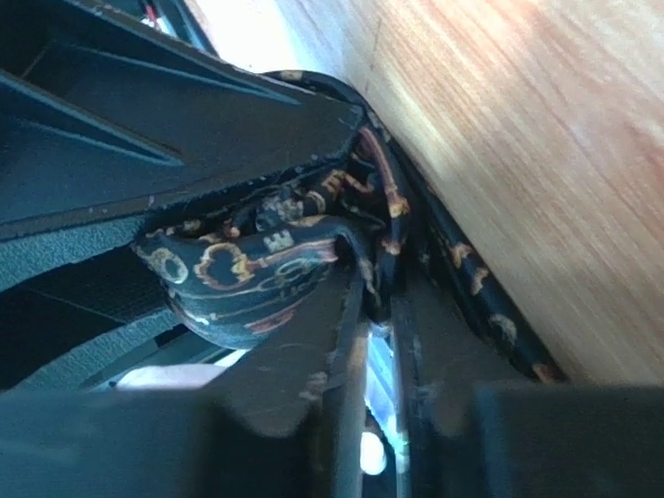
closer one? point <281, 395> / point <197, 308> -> point <281, 395>
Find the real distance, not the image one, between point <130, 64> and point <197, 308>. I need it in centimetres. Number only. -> 5.6
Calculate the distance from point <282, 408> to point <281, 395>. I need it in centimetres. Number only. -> 0.6
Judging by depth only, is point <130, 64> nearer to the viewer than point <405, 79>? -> No
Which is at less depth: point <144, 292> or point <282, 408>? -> point <282, 408>
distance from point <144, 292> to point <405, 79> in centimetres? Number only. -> 8.6
